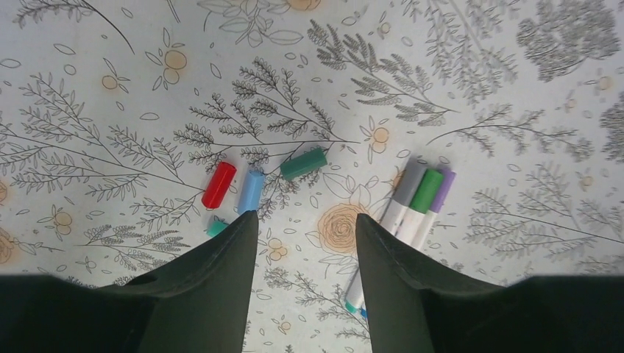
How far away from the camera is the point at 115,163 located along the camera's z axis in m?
0.203

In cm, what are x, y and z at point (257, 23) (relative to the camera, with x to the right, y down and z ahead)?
(-3.4, -9.5, 19.0)

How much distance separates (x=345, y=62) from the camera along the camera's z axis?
201 mm

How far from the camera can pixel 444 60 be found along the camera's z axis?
206mm

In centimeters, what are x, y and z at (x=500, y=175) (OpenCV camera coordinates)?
(13.8, -0.3, 23.2)

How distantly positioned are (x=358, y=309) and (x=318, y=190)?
10.5 cm

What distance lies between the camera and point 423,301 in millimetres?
62

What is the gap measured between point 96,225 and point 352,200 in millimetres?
177

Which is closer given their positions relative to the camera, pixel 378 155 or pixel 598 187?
pixel 378 155

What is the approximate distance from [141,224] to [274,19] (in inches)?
6.33

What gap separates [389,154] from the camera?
22.0cm

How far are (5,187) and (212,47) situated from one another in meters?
0.160

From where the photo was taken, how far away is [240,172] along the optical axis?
0.213m

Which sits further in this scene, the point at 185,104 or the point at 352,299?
the point at 352,299

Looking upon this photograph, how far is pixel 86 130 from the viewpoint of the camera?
0.643 feet

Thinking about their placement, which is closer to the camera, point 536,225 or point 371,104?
point 371,104

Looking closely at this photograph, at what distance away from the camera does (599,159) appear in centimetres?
23.7

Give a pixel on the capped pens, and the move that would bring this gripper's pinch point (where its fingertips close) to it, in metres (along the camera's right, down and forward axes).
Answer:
(421, 197), offset (0.076, -0.007, 0.069)
